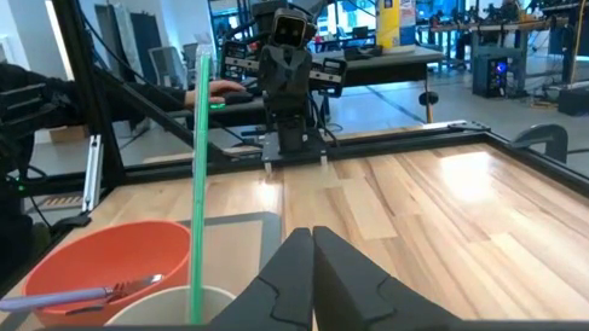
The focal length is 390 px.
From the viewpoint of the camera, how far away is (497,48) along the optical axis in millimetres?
5094

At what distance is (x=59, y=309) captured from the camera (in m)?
0.31

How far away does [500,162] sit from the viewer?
26.19 inches

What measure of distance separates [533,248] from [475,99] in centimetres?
532.1

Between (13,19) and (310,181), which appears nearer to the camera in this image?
(310,181)

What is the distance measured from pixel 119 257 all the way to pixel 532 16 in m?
5.73

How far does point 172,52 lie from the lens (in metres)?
5.36

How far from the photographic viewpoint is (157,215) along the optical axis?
612mm

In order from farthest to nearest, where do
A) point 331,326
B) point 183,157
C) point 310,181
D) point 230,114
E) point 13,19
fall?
1. point 13,19
2. point 230,114
3. point 183,157
4. point 310,181
5. point 331,326

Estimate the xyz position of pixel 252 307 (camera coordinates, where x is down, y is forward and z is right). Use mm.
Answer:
(23, 61, -7)

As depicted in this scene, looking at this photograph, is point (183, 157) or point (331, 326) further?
point (183, 157)

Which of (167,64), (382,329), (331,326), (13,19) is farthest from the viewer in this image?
(167,64)

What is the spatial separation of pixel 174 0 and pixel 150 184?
16.837ft

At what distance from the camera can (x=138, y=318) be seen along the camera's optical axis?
21.9 centimetres

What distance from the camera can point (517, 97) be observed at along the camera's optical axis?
16.731 ft

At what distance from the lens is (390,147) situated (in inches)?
30.57

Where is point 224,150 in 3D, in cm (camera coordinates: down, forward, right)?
(-3.3, 86.7, -15.7)

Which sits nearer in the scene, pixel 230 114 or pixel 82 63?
pixel 82 63

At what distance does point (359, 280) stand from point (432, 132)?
2.633ft

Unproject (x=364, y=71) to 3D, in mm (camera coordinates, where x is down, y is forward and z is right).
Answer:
(-248, 1056, 185)

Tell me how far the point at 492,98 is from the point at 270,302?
5.79 metres

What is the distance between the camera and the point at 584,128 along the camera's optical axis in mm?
3704

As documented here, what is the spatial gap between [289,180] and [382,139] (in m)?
0.24
